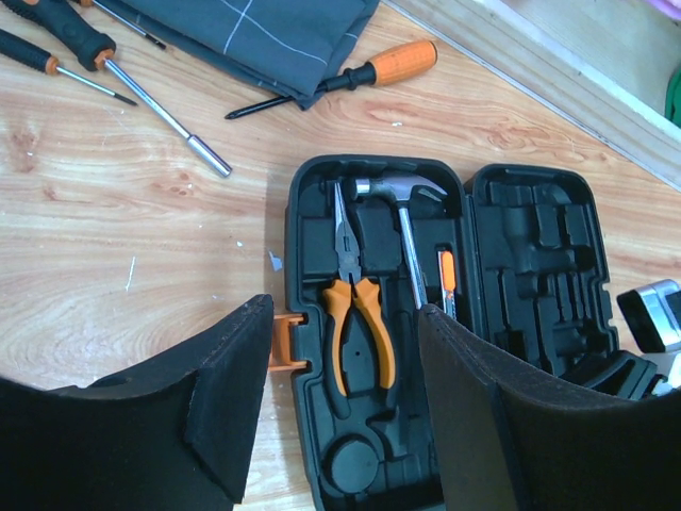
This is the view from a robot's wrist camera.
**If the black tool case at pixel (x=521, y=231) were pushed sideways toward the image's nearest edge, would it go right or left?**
right

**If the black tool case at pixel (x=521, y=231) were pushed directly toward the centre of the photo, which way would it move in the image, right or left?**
left

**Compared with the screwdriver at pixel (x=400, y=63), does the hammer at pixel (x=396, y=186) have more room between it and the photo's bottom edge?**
no

